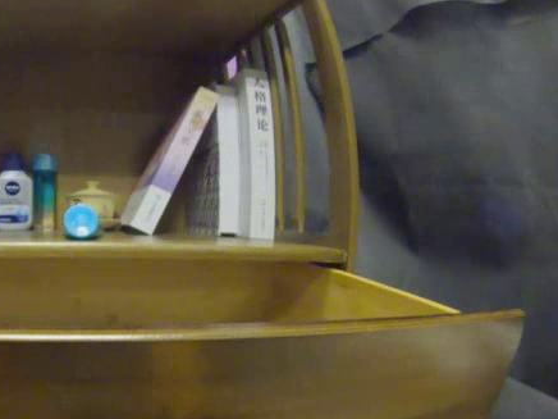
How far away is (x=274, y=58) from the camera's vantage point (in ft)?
1.862

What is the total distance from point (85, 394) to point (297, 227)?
1.336 ft

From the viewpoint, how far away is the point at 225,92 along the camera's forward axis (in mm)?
572

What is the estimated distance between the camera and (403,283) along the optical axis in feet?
3.098

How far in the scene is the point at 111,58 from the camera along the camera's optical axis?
25.73 inches

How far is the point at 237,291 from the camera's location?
418 millimetres

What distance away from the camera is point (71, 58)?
0.617 meters

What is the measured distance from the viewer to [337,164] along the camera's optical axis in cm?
43.5

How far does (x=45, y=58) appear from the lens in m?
0.595

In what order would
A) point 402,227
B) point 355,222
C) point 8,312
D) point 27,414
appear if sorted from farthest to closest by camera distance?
point 402,227
point 355,222
point 8,312
point 27,414

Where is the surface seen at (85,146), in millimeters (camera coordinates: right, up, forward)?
(-304, 127, 619)

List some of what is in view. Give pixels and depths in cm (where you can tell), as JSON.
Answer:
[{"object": "small lidded pot", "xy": [92, 201]}, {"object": "wooden drawer", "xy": [71, 390], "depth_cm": 11.3}, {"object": "teal bottle", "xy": [44, 190], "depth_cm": 56.0}, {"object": "countertop", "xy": [71, 246], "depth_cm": 28.9}]

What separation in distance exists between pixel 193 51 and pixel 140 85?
0.122 m

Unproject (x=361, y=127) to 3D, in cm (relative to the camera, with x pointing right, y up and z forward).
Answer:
(24.1, 25.0, 107.0)

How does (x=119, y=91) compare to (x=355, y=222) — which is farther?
(x=119, y=91)

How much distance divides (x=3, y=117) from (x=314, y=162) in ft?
2.620

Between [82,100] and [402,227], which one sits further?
[402,227]

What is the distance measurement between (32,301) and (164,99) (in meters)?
0.496
